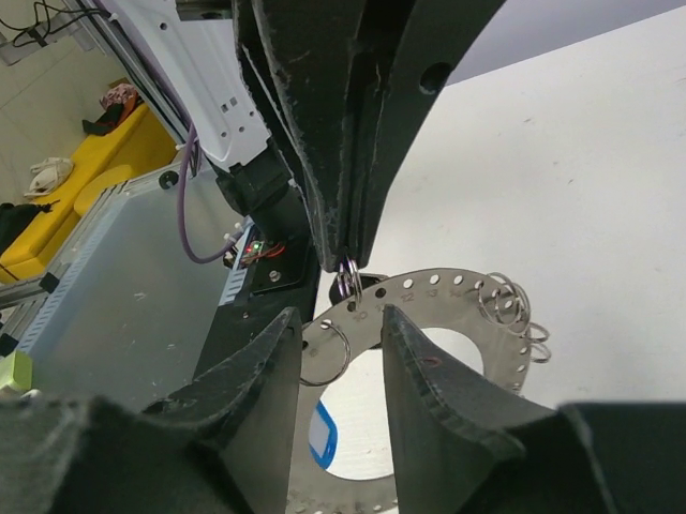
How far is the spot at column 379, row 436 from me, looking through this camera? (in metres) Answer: 0.357 metres
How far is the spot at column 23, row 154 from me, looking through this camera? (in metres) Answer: 2.609 metres
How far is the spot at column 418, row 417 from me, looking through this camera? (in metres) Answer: 0.072 metres
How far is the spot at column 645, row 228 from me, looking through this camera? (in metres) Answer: 0.389 metres
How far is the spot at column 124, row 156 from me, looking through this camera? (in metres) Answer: 2.682 metres
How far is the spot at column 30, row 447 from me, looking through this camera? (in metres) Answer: 0.031 metres
